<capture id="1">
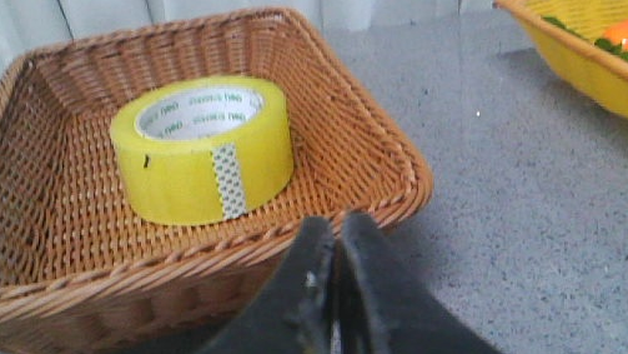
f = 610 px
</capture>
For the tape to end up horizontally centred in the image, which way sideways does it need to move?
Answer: Right.
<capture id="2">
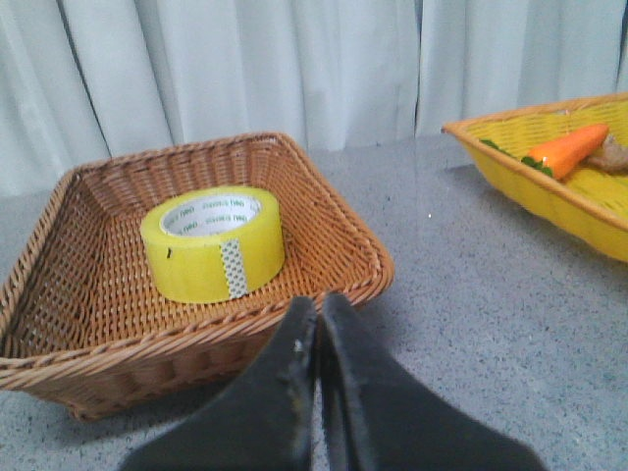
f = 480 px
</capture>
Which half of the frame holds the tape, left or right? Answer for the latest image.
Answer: Left.
